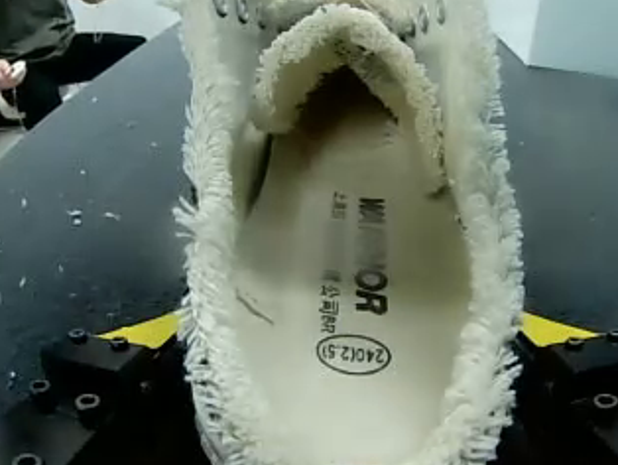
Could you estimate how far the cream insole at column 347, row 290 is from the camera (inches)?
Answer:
4.4 inches.
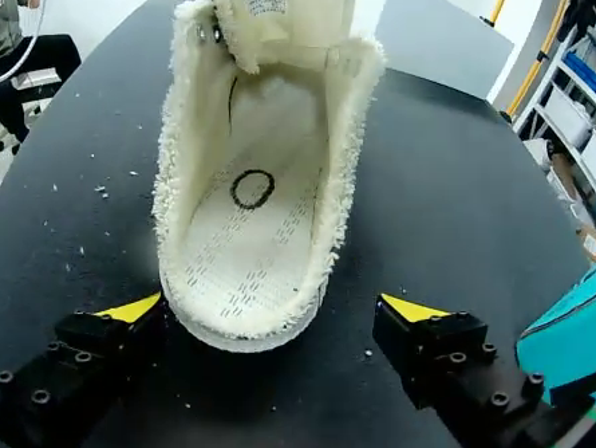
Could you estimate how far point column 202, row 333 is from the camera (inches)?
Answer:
3.5 inches.
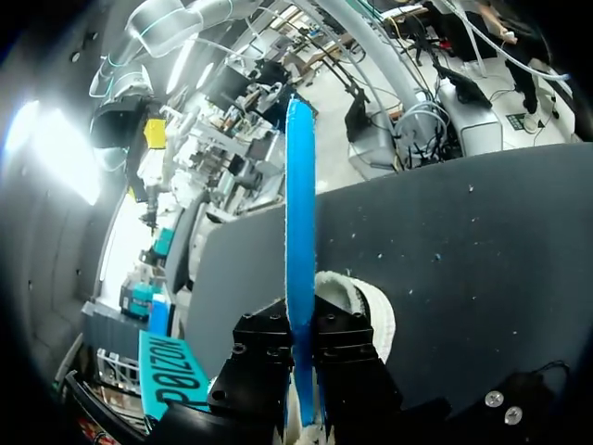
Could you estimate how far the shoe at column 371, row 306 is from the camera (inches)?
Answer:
4.6 inches.
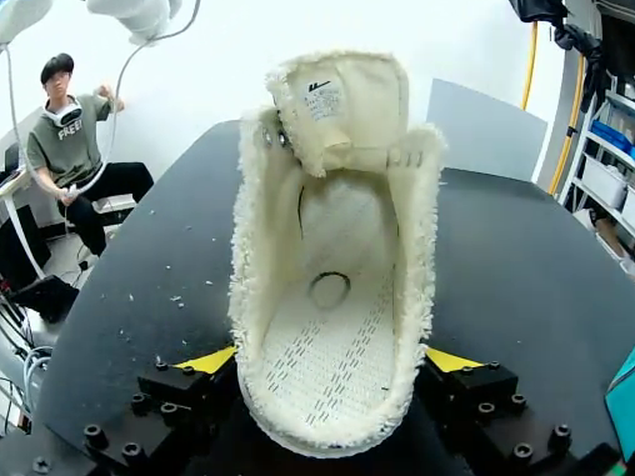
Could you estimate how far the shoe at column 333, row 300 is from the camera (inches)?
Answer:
5.5 inches.
